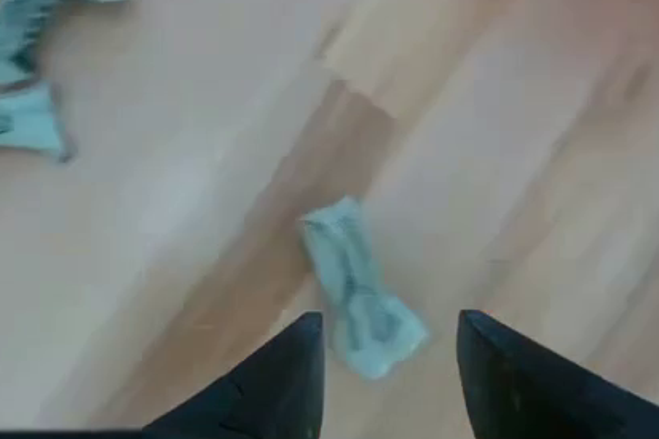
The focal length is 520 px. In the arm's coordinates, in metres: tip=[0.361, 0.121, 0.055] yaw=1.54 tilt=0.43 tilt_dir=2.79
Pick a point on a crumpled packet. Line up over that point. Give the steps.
Crumpled packet: pixel (361, 289)
Spot straight below the gripper: (356, 315)
Offset right in the image ~ 0.002 m
Offset up in the image ~ 0.008 m
Image right, in the arm's axes = (cos(yaw), sin(yaw)) = (cos(1.54), sin(1.54)) = (0.031, 1.000)
Image up, in the arm's axes = (-sin(yaw), cos(yaw)) = (-1.000, 0.031)
Move = offset right * image right + offset up * image up = 0.002 * (0.031, 1.000) + 0.008 * (-1.000, 0.031) = (-0.008, 0.002) m
Target = tip + move = (0.361, 0.121) + (-0.008, 0.002) = (0.353, 0.123) m
Distance to move = sqrt((-0.008)**2 + 0.002**2) = 0.008 m
Lined up before the move (within 0.02 m)? 0.008 < 0.02, so yes
